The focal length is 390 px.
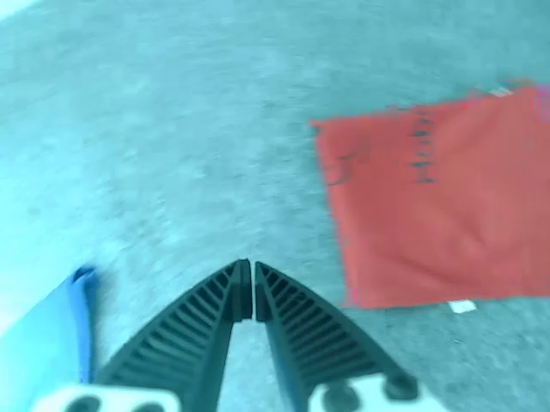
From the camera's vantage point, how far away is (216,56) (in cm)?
33.9

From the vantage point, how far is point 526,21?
1.041 feet

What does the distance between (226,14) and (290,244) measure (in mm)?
210

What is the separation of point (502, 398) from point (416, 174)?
0.570ft

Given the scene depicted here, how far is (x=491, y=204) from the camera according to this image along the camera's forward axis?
0.969ft

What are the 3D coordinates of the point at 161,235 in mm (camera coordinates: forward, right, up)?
(321, -92, -24)

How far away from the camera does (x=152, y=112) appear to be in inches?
13.27

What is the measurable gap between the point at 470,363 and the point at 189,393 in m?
0.272

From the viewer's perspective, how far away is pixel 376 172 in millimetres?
300

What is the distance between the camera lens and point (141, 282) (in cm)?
31.6

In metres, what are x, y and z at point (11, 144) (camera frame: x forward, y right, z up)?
(0.345, -0.233, 0.055)

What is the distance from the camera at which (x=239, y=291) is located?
0.123 m

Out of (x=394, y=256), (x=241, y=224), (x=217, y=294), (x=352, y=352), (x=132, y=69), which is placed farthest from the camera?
(x=132, y=69)

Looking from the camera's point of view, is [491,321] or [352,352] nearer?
[352,352]

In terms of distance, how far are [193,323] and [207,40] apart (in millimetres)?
300

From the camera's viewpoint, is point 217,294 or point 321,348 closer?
point 321,348

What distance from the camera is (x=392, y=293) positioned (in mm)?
282

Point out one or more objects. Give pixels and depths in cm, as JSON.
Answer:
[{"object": "red shirt", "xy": [438, 202], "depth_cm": 29.4}, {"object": "blue shirt", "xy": [47, 344], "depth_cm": 30.6}]
